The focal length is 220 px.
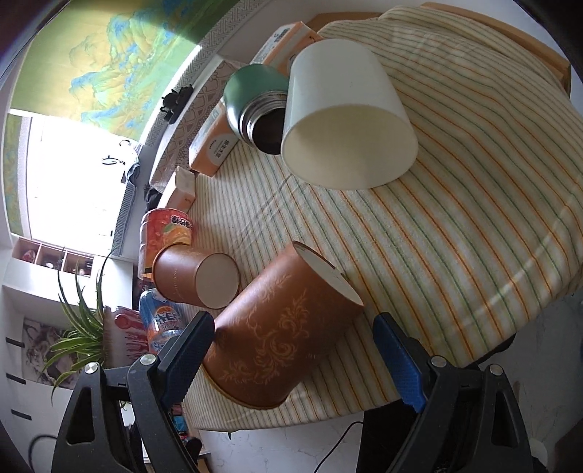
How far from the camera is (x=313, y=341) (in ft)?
0.35

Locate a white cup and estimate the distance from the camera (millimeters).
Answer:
(346,116), 84 millimeters

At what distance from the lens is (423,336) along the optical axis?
0.10 meters

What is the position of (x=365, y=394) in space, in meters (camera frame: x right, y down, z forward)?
(0.045, 0.089, 0.113)

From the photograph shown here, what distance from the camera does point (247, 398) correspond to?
108mm

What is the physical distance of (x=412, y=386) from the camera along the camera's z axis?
6.3 centimetres

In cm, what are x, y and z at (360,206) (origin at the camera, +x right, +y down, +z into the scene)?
(4.6, -3.1, 14.4)

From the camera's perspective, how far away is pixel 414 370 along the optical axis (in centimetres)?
6.5

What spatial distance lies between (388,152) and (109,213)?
3332 millimetres

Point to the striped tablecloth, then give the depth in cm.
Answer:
[474, 226], 9.0 cm

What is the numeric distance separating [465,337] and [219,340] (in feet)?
0.44

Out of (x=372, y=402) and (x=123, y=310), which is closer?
(x=372, y=402)

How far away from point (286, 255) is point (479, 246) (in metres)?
0.10

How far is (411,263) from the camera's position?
114 mm

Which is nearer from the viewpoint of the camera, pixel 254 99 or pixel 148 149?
pixel 254 99

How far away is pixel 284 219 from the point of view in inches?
7.61

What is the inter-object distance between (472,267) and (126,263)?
2.95 meters

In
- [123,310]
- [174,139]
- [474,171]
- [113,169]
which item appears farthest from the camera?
[113,169]

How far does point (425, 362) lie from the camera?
2.66 inches
